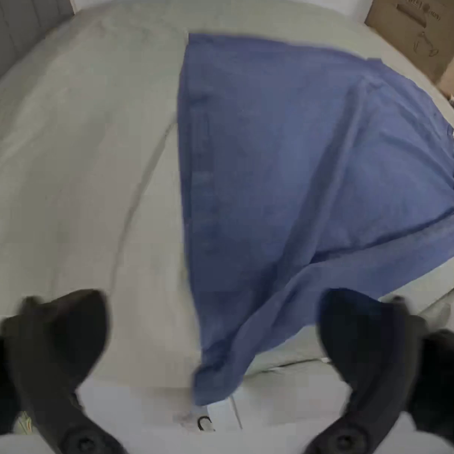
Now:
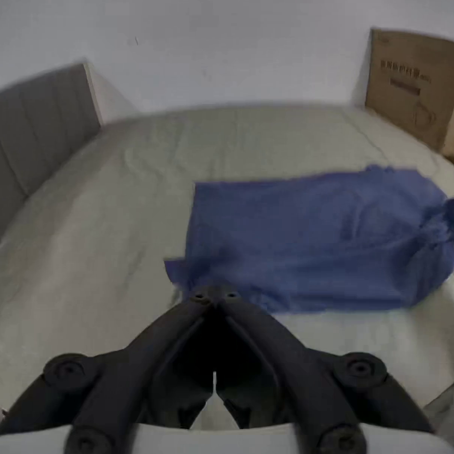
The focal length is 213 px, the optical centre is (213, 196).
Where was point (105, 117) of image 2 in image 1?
[79, 3]
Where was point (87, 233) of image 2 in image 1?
[60, 87]
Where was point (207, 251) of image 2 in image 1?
[206, 84]
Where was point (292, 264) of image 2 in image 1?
[302, 106]
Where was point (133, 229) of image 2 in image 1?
[115, 73]
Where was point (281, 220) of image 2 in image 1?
[286, 71]
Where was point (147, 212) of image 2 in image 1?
[132, 59]
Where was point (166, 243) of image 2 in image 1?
[155, 80]
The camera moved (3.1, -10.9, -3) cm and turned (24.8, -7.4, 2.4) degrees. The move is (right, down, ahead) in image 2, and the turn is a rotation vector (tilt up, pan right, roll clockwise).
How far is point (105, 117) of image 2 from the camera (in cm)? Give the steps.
In image 1: (79, 3)
Lens distortion: too large to triangulate
Estimated depth ~ 101.5 cm
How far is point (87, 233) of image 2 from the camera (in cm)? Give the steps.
In image 1: (60, 87)
Lens distortion: too large to triangulate
Estimated depth ~ 36.7 cm
